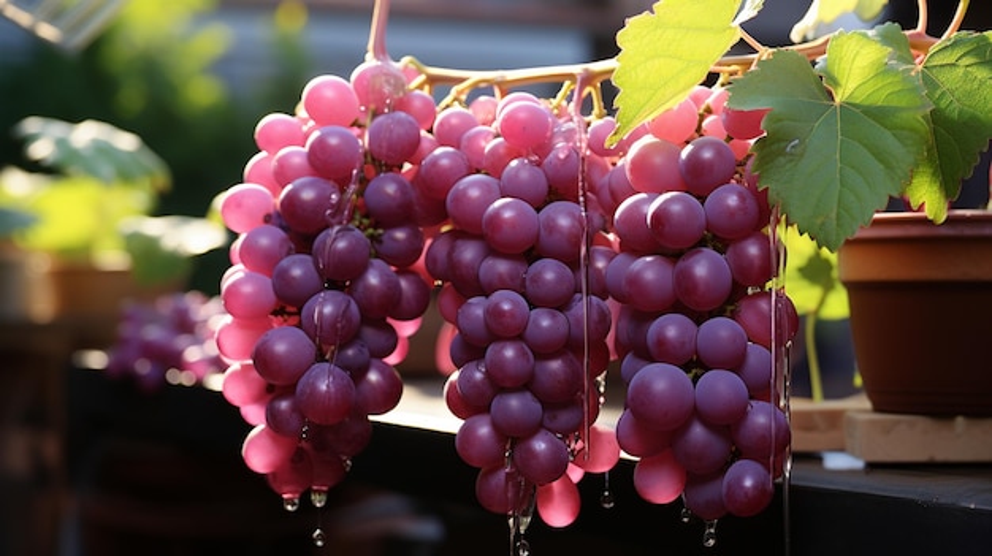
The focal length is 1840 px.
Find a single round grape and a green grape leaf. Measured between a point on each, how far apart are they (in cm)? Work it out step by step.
Single round grape: at (661, 396), depth ~ 61.9 cm
Green grape leaf: at (835, 133), depth ~ 61.4 cm
Gap in the image plane ~ 10.5 cm
Depth gap = 61.9 - 61.4 = 0.5 cm
Straight-line distance = sqrt(gap in the image plane**2 + depth gap**2) = sqrt(10.5**2 + 0.5**2) = 10.5 cm
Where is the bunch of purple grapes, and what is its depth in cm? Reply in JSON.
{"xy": [325, 278], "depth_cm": 69.3}
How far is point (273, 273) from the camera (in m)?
0.705
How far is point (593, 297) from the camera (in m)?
0.662
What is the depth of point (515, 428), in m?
0.646
